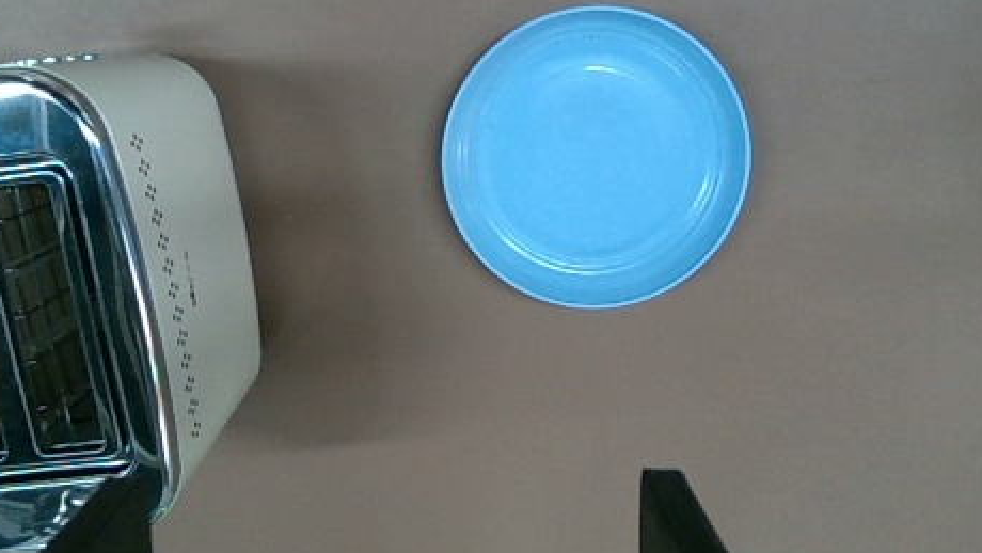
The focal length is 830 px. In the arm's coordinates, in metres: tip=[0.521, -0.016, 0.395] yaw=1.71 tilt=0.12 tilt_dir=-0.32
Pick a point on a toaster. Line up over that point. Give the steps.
Toaster: at (77, 171)
Spot straight below the gripper: (469, 153)
Error right in the picture ≈ -0.178 m
Error up in the picture ≈ 0.022 m (as if seen from straight overhead; perspective puts the point's pixel below the landing spot)
Picture right, in the arm's axes = (cos(yaw), sin(yaw)) = (cos(1.71), sin(1.71)) = (-0.139, 0.990)
Picture up, in the arm's axes = (-sin(yaw), cos(yaw)) = (-0.990, -0.139)
Move = error right × picture right + error up × picture up = -0.178 × (-0.139, 0.990) + 0.022 × (-0.990, -0.139) = (0.003, -0.179) m
Goal = tip + move = (0.521, -0.016) + (0.003, -0.179) = (0.524, -0.195) m
Length of the move = √(0.003² + (-0.179)²) = 0.179 m
Lined up already (within 0.02 m)? 0.179 ≥ 0.02, so no
